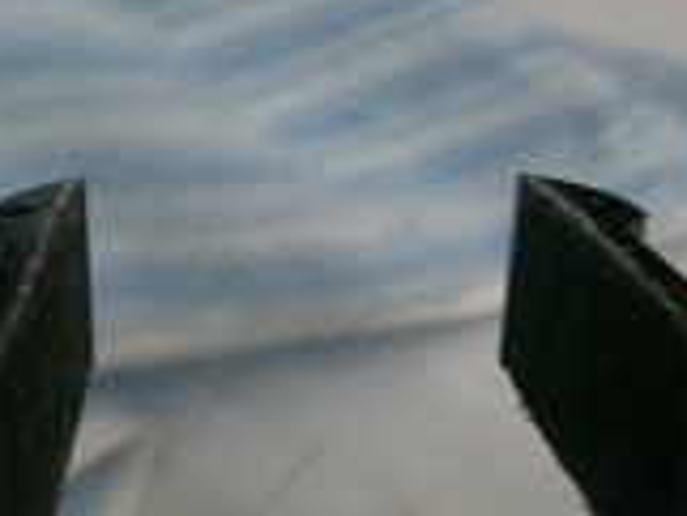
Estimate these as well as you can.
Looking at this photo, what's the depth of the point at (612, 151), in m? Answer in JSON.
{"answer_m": 0.223}
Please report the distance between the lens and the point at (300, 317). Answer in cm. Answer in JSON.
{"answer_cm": 18.3}
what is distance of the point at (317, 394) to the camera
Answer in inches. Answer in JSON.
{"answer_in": 6.8}
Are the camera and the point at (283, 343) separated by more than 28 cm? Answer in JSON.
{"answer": false}
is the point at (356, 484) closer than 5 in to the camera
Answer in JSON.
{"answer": false}
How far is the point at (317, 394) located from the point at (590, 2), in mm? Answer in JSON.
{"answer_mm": 149}
